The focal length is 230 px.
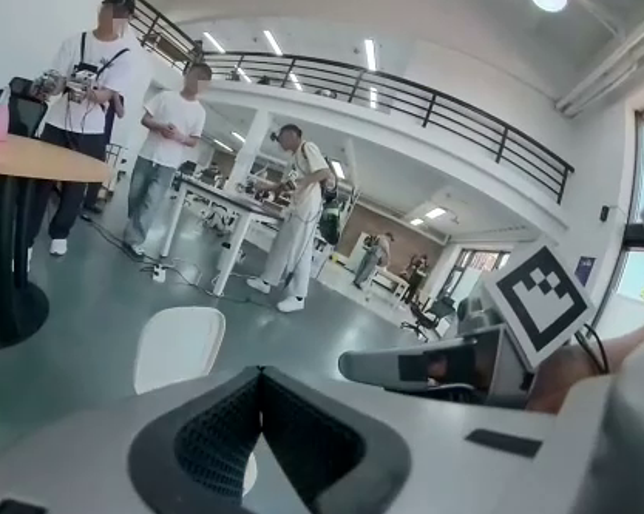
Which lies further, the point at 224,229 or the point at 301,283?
the point at 224,229

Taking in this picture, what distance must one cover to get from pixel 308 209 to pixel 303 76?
315.0cm

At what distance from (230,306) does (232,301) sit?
0.273ft

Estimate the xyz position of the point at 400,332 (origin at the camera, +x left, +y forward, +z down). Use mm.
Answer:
(-1169, 3382, 1079)

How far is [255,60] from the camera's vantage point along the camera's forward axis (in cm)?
363.9

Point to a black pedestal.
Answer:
[3,244]

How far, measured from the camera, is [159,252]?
1734mm

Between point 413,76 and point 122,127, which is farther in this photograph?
point 413,76

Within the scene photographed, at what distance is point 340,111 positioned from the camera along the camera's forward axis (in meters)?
3.20

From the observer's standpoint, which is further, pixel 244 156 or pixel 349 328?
pixel 244 156

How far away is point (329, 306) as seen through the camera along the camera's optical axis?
9.332 feet

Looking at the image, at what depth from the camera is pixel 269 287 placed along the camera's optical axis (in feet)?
7.18

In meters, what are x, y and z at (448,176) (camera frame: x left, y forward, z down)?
(-1.846, 3.239, -1.114)

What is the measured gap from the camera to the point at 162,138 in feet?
4.73

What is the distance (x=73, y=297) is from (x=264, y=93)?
3.94 metres

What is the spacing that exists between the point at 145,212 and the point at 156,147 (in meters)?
0.56

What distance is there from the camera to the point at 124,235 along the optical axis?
1499mm

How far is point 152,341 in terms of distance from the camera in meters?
0.31
